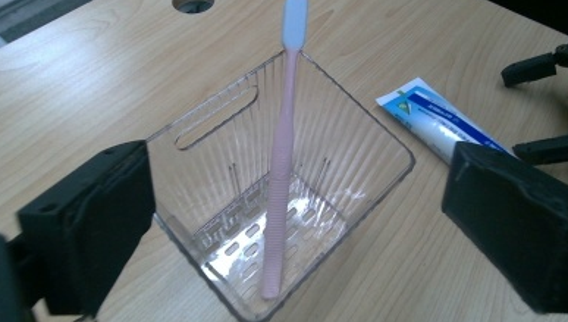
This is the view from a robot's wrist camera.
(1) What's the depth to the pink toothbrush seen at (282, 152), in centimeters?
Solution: Depth: 18.5 cm.
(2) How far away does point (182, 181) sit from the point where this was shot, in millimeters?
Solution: Close to 178 mm.
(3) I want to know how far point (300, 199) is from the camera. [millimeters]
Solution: The depth is 255 mm.
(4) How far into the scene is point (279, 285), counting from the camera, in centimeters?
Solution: About 21.5 cm from the camera.
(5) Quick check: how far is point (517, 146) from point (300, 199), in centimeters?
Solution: Best guess: 19.0 cm.
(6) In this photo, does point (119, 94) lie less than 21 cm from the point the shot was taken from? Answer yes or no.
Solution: no
